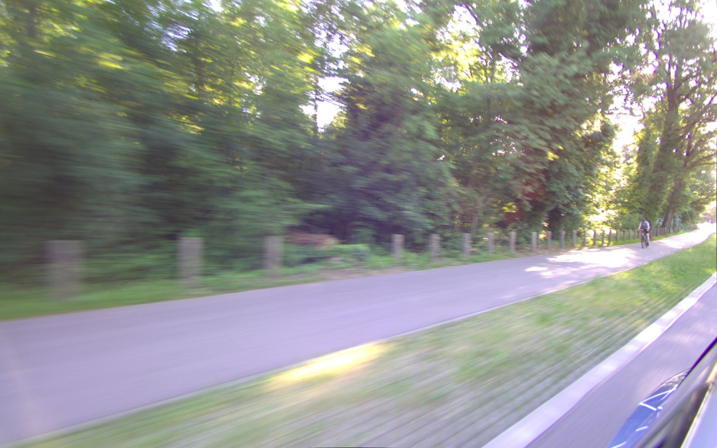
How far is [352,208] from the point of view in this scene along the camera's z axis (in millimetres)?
12170

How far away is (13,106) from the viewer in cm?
474

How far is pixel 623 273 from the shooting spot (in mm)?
10004

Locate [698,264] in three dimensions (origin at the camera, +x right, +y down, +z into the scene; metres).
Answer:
(11.82, 1.49, 12.72)

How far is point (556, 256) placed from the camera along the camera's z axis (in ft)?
45.9

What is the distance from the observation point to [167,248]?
8223 mm

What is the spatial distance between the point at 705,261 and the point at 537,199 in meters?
6.25

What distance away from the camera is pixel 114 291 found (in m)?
5.91

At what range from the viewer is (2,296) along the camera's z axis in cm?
541

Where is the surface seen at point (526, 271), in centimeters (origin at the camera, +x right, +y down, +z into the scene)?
(466, 134, 998)

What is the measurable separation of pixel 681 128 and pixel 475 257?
2932cm

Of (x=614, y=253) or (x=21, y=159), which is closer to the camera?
(x=21, y=159)

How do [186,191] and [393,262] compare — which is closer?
[186,191]

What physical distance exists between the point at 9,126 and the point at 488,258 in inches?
474

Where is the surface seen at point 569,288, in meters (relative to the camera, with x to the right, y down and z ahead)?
(4.55, 1.39, 7.82)

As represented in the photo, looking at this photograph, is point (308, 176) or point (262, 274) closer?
point (262, 274)

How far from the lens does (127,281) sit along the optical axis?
656 centimetres

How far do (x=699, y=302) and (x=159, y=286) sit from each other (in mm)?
10038

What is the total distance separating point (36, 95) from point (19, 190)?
9.01 feet

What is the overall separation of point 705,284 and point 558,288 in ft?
15.4

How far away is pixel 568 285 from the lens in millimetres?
8124

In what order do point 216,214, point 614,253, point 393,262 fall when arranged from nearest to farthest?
point 216,214 → point 393,262 → point 614,253

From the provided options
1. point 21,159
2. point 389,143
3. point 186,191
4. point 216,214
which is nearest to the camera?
point 21,159
